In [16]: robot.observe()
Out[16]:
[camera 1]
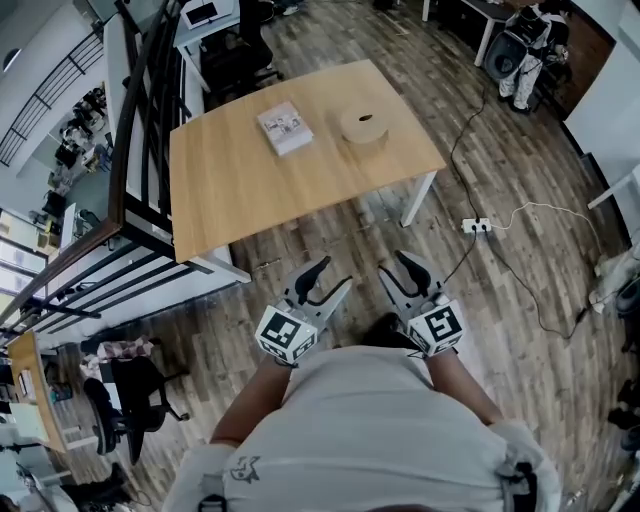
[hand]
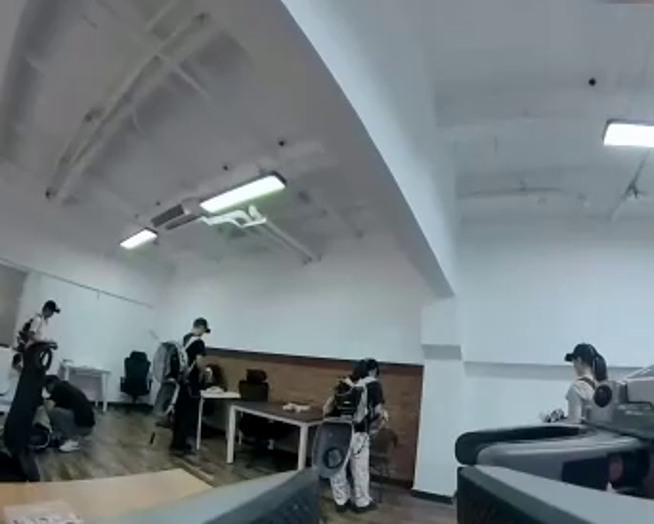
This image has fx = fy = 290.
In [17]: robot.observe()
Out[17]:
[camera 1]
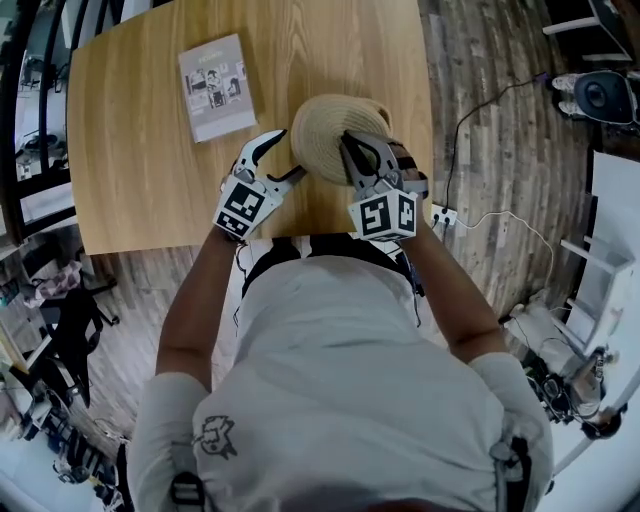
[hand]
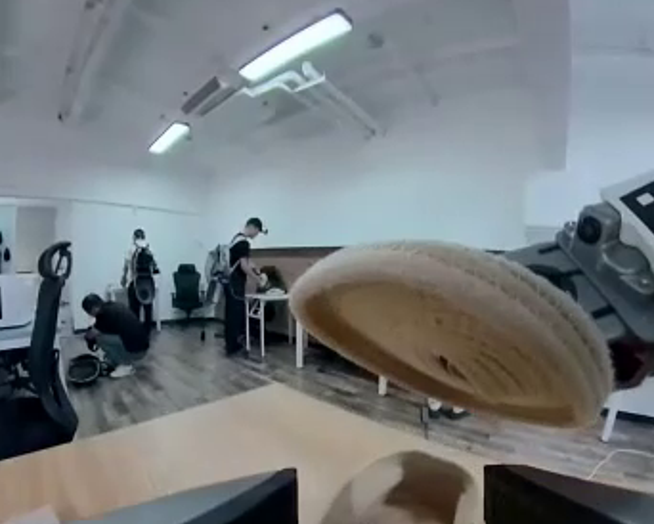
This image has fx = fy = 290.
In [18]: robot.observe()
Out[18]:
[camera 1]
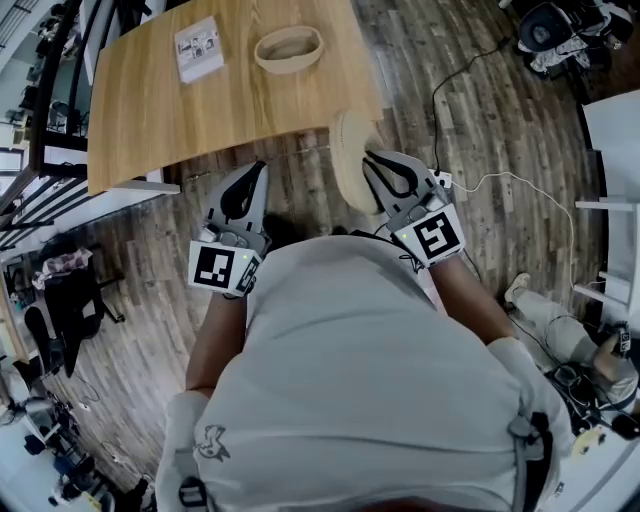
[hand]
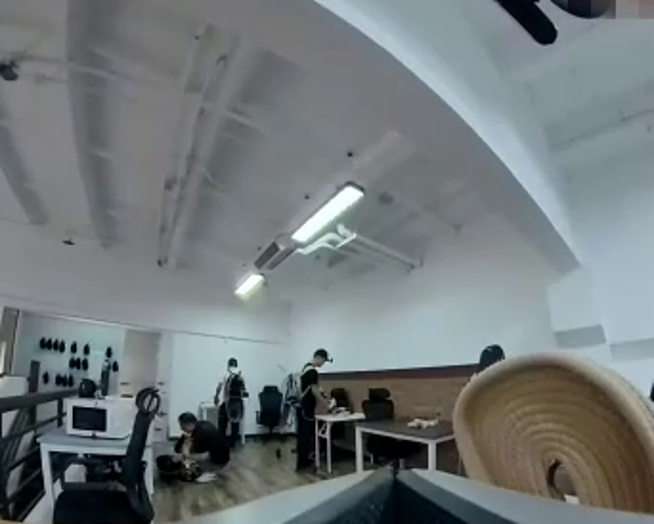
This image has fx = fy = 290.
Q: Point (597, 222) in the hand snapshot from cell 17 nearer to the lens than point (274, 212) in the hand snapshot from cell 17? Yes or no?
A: Yes.
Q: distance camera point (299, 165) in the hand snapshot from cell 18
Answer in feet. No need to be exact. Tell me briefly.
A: 10 feet from the camera.
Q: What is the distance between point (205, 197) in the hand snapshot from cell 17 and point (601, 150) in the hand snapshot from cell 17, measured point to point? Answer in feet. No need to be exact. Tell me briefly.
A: That's roughly 20 feet.
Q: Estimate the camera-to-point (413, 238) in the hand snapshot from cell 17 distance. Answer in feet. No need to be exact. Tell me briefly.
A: I'd say 10 feet.
